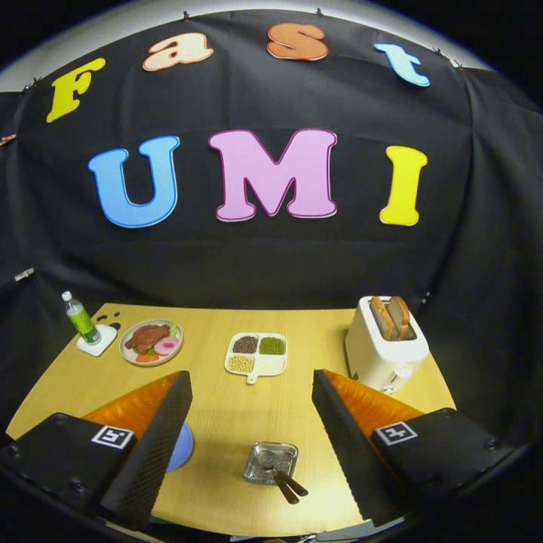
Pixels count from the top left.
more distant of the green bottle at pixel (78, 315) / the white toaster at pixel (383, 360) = green bottle
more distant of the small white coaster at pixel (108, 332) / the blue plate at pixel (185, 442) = small white coaster
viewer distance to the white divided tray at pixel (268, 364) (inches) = 22.9
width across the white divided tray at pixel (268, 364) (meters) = 0.160
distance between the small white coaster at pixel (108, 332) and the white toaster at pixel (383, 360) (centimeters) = 80.8
